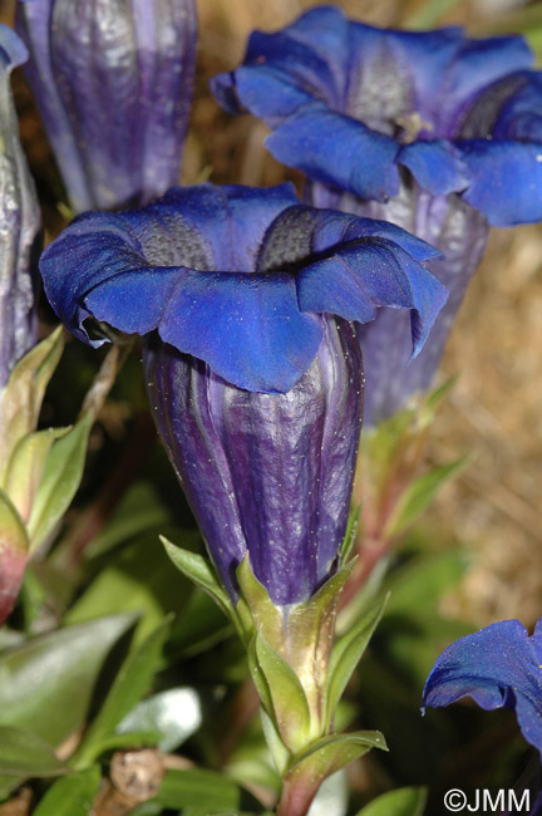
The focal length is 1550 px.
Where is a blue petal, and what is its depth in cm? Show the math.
Location: (242, 328)
Opposite edges: (170, 299), (314, 357)
Span in the image = √((314 − 170)² + (357 − 299)²) = 155 px
Real span ≈ 1.6 cm
Depth = focal length × real span ÷ span in the image = 1550 × 1.6 ÷ 155 = 16.0 cm
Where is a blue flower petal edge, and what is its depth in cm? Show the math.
Location: (236, 279)
Opposite edges: (40, 268), (443, 286)
Span in the image = √((443 − 40)² + (286 − 268)²) = 403 px
Real span ≈ 4.2 cm
Depth = focal length × real span ÷ span in the image = 1550 × 4.2 ÷ 403 = 16.2 cm
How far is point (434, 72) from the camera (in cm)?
21.8
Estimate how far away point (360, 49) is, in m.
0.216
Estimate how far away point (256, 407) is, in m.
0.165
